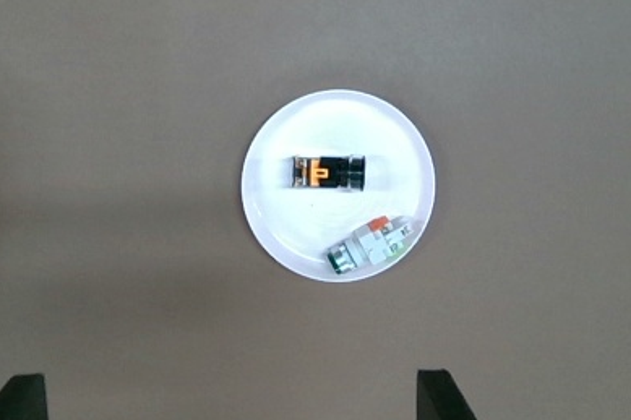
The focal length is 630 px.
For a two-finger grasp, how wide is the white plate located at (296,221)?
The width of the white plate located at (296,221) is 18.4cm.

